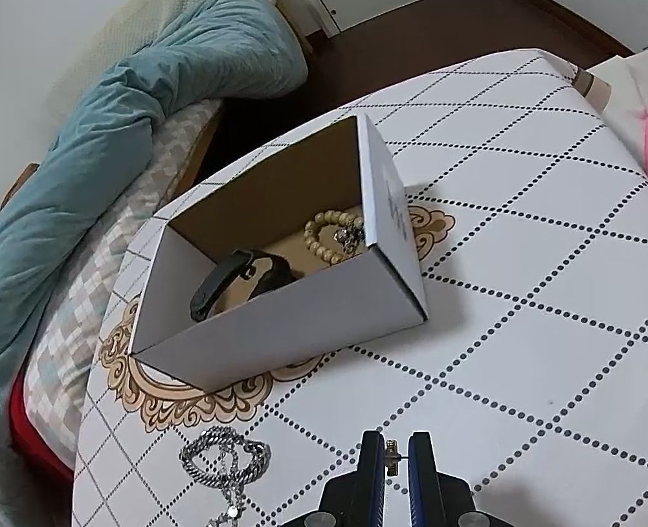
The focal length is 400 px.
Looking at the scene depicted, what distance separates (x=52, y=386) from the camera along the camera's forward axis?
1.407 ft

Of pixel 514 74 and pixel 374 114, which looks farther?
pixel 374 114

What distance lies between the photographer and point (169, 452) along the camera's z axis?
27.1 centimetres

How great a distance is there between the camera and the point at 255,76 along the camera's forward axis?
102.1 centimetres

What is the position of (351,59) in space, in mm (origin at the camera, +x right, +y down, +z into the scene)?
(83, -949, 1672)

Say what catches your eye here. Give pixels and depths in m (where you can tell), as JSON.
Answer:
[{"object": "white dotted-diamond cloth", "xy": [560, 353], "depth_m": 0.165}, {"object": "small earring stud", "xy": [391, 458]}, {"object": "teal duvet", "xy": [94, 147], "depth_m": 0.573}, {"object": "black band", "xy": [223, 280]}, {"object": "white cardboard box", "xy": [293, 316], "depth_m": 0.207}, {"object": "bead bracelet", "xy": [327, 232]}]

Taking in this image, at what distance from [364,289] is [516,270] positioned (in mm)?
88

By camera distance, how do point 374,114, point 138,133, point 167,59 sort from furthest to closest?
point 167,59 > point 138,133 > point 374,114

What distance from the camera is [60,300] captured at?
1.706ft

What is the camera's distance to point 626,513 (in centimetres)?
10.6

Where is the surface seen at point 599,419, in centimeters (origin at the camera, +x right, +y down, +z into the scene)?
(12.2, 6.6, 13.7)

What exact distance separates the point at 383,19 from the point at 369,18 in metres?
0.14

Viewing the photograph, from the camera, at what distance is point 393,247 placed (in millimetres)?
191

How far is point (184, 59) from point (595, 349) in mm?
925

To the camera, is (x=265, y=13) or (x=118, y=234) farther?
(x=265, y=13)

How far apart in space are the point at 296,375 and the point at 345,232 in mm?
102

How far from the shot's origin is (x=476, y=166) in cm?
26.5

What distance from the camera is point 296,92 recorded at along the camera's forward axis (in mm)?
1708
